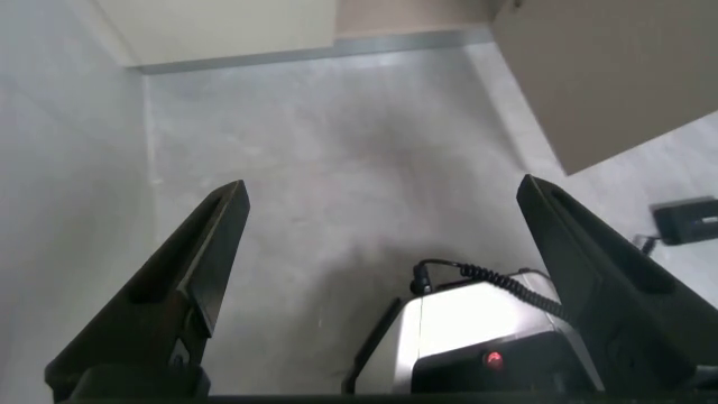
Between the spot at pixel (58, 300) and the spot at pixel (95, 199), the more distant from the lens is the spot at pixel (95, 199).
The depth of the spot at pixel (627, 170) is 918 mm.
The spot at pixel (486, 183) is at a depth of 873 mm.
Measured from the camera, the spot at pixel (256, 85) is 843 mm away.
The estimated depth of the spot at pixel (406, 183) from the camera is 843 mm.
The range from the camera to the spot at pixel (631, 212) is 893 mm.
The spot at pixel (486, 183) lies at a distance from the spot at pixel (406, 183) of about 197 mm.
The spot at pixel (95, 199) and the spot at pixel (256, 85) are 428 mm apart.
